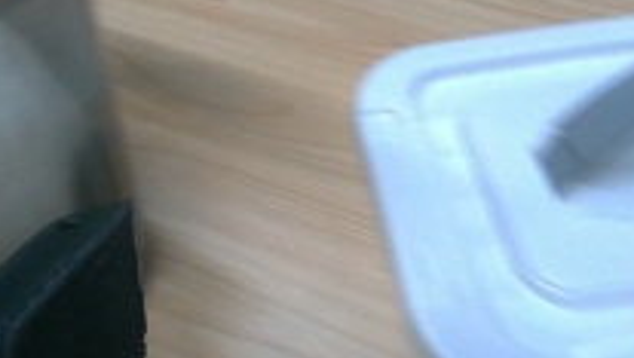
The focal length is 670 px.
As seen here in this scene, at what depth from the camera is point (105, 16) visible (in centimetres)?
33.5

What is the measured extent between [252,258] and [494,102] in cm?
11.5

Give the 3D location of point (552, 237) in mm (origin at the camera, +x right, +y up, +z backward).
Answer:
(78, -19, -217)

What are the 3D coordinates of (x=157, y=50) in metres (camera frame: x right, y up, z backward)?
(-0.073, 0.059, -0.313)

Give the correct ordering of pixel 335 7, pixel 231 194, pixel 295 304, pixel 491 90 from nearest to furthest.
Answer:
pixel 295 304, pixel 231 194, pixel 491 90, pixel 335 7

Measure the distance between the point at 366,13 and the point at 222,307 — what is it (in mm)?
172

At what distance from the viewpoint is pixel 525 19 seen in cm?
31.3

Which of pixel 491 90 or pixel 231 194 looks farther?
pixel 491 90

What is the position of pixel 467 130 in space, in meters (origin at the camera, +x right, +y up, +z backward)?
(0.057, 0.019, -0.254)

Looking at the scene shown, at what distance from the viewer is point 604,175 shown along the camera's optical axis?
9.08 inches

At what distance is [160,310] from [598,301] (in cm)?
13.8

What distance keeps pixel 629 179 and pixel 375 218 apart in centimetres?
9.0

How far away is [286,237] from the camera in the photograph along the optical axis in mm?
233

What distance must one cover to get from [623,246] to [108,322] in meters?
0.182

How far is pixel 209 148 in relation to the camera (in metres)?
0.266

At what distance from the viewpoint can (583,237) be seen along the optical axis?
8.52 inches

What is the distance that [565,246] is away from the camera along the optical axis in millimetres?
215

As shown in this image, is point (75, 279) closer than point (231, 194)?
Yes

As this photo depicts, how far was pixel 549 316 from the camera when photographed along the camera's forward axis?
201 millimetres

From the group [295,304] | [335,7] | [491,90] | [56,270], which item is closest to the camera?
[56,270]

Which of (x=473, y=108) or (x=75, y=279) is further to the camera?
(x=473, y=108)

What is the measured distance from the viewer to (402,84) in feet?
0.881

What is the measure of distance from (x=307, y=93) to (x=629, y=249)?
141 mm
